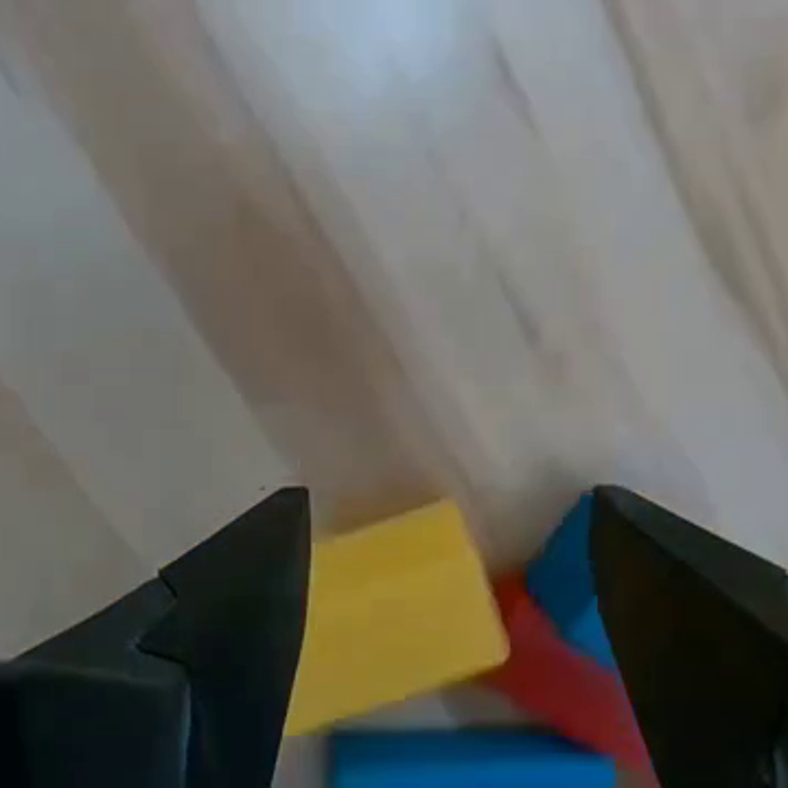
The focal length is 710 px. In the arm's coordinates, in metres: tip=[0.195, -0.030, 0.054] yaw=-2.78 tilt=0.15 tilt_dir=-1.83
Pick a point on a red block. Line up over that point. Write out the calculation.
Red block: pixel (572, 692)
Spot straight below the gripper: (402, 415)
Error right in the picture ≈ 0.041 m
Error up in the picture ≈ -0.067 m
Picture right, in the arm's axes = (cos(yaw), sin(yaw)) = (cos(-2.78), sin(-2.78)) = (-0.935, -0.354)
Picture up, in the arm's axes = (-sin(yaw), cos(yaw)) = (0.354, -0.935)
Move = error right × picture right + error up × picture up = 0.041 × (-0.935, -0.354) + (-0.067) × (0.354, -0.935) = (-0.062, 0.048) m
New position = tip + move = (0.195, -0.030) + (-0.062, 0.048) = (0.133, 0.018) m
Distance to move = √((-0.062)² + 0.048²) = 0.078 m
Lined up already (within 0.02 m)? 0.078 ≥ 0.02, so no
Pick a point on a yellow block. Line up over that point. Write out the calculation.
Yellow block: pixel (406, 633)
Spot straight below the gripper: (402, 415)
Error right in the picture ≈ -0.002 m
Error up in the picture ≈ -0.041 m
Picture right, in the arm's axes = (cos(yaw), sin(yaw)) = (cos(-2.78), sin(-2.78)) = (-0.935, -0.354)
Picture up, in the arm's axes = (-sin(yaw), cos(yaw)) = (0.354, -0.935)
Move = error right × picture right + error up × picture up = -0.002 × (-0.935, -0.354) + (-0.041) × (0.354, -0.935) = (-0.013, 0.039) m
New position = tip + move = (0.195, -0.030) + (-0.013, 0.039) = (0.182, 0.009) m
Distance to move = √((-0.013)² + 0.039²) = 0.041 m
Lined up already (within 0.02 m)? 0.041 ≥ 0.02, so no
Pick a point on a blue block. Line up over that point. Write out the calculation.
Blue block: pixel (441, 747)
Spot straight below the gripper: (402, 415)
Error right in the picture ≈ 0.011 m
Error up in the picture ≈ -0.090 m
Picture right, in the arm's axes = (cos(yaw), sin(yaw)) = (cos(-2.78), sin(-2.78)) = (-0.935, -0.354)
Picture up, in the arm's axes = (-sin(yaw), cos(yaw)) = (0.354, -0.935)
Move = error right × picture right + error up × picture up = 0.011 × (-0.935, -0.354) + (-0.090) × (0.354, -0.935) = (-0.042, 0.080) m
New position = tip + move = (0.195, -0.030) + (-0.042, 0.080) = (0.153, 0.050) m
Distance to move = √((-0.042)² + 0.080²) = 0.090 m
Lined up already (within 0.02 m)? 0.090 ≥ 0.02, so no
